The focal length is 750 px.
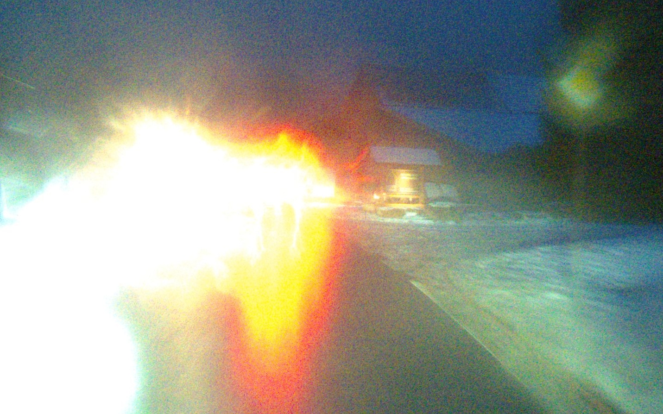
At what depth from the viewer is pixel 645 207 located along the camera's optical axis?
82.7 feet

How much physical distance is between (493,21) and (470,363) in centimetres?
370

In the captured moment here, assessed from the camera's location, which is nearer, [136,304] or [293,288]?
[136,304]

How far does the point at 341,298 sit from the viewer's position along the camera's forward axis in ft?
31.5

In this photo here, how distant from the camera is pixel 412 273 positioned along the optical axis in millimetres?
12097

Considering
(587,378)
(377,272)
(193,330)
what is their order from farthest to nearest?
(377,272) → (193,330) → (587,378)

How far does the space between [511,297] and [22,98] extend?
4561cm

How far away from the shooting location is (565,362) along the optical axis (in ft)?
19.5

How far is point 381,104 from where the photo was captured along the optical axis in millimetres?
45910

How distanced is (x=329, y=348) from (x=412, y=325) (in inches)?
53.2

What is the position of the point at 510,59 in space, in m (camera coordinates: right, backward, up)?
(1.99, -8.26, 1.56)

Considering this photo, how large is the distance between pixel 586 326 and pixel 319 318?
2.82 m

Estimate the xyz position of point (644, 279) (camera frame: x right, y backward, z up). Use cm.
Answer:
(556, -1327, -123)

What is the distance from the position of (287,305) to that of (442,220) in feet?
57.1

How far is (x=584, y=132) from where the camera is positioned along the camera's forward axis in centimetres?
2626

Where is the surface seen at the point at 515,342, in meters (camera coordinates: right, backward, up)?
(1.67, -6.82, -1.18)

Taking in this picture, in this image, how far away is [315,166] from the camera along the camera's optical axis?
55.4 metres

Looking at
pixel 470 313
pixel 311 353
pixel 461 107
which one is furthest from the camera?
pixel 461 107

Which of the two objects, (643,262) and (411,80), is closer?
(643,262)

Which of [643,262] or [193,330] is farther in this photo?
[643,262]

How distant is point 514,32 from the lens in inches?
326

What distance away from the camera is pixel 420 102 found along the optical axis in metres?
47.3

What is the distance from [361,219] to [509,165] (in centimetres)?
632
